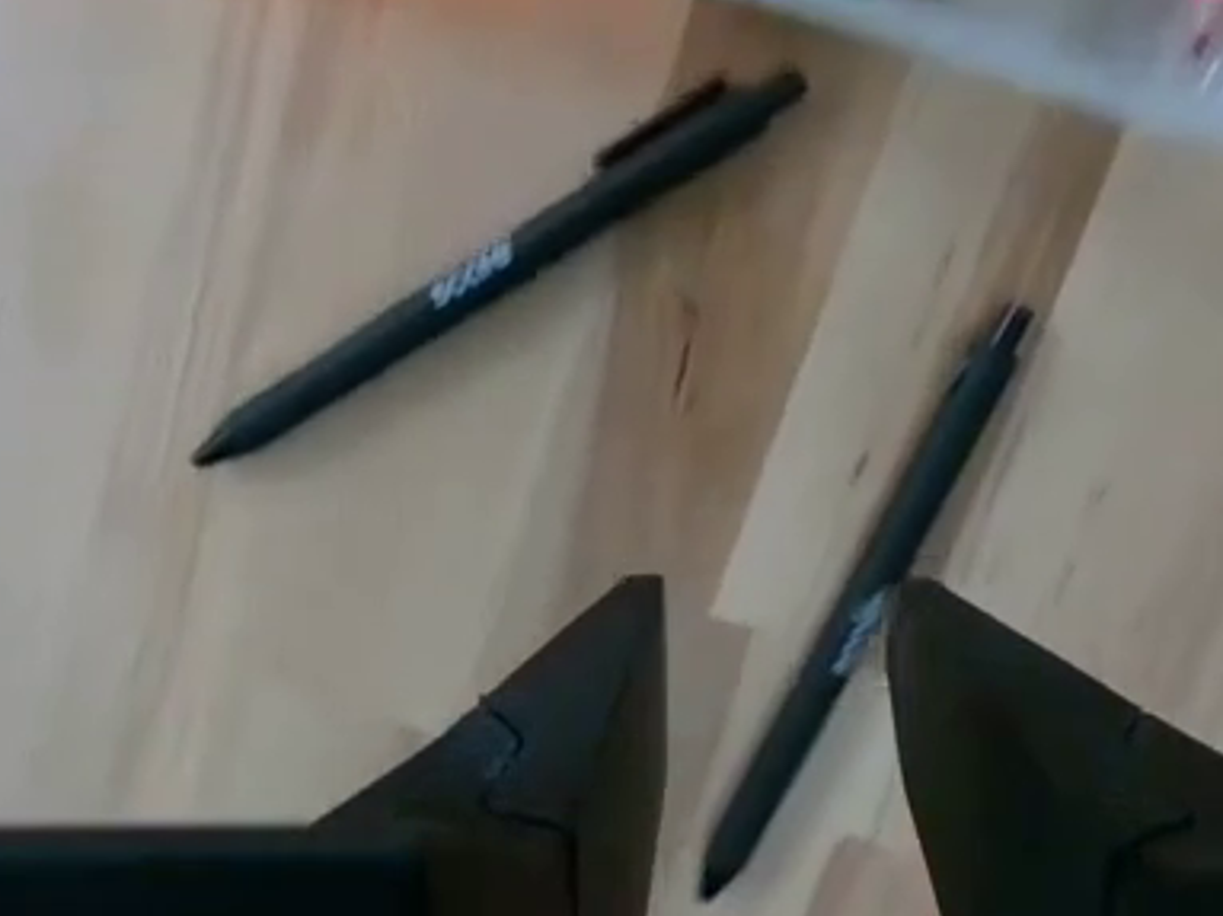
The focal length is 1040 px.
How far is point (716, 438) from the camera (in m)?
0.217
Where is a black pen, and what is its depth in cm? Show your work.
Position in the image: (700, 129)
Endpoints: (201, 444), (793, 71)
Span in the image = √((793 - 201)² + (444 - 71)²) = 700 px
True span ≈ 14.3 cm
Depth = focal length · true span / span in the image = 1040 · 14.3 / 700 = 21.2 cm
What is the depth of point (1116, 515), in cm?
21.7
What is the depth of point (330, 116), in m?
0.207
